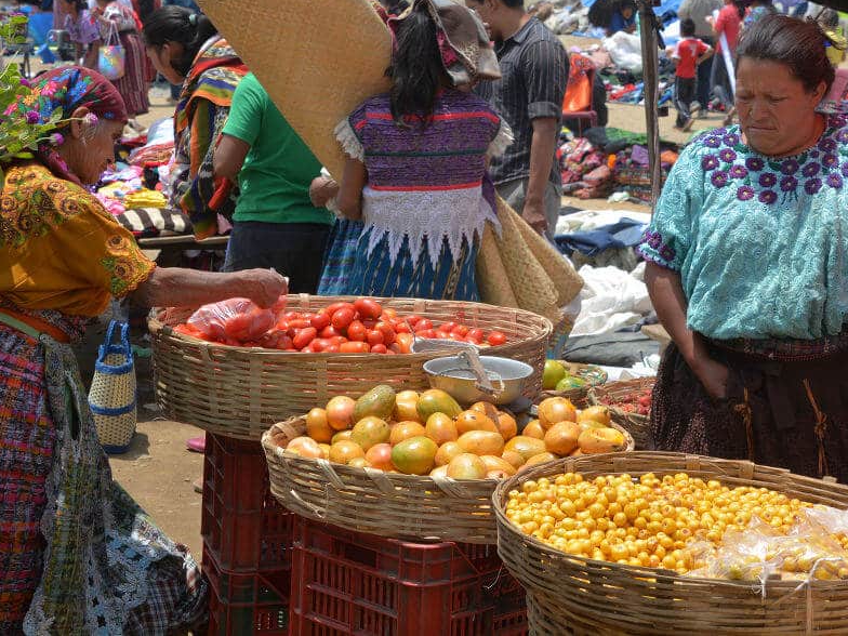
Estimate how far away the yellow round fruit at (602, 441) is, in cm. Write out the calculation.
Edges: (578, 443), (626, 439)
Real size ≈ 11.4 cm
Size in pixels = √((626 − 578)² + (443 − 439)²) = 48 px
Focal length ≈ 1140 px
Distance from the camera = focal length × real size / size in pixels = 1140 × 11.4 / 48 = 270.8 cm
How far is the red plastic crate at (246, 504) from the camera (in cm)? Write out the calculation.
Edges: (248, 441), (245, 573)
Real size ≈ 35.6 cm
Size in pixels = √((248 − 245)² + (573 − 441)²) = 132 px
Distance from the camera = focal length × real size / size in pixels = 1140 × 35.6 / 132 = 307.5 cm
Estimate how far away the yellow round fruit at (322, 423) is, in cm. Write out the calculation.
Edges: (320, 407), (320, 442)
Real size ≈ 8.4 cm
Size in pixels = 442 − 407 = 35 px
Distance from the camera = focal length × real size / size in pixels = 1140 × 8.4 / 35 = 273.6 cm
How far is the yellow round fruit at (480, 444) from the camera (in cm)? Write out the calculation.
Edges: (456, 442), (504, 443)
Real size ≈ 11.1 cm
Size in pixels = √((504 − 456)² + (443 − 442)²) = 48 px
Distance from the camera = focal length × real size / size in pixels = 1140 × 11.1 / 48 = 263.6 cm
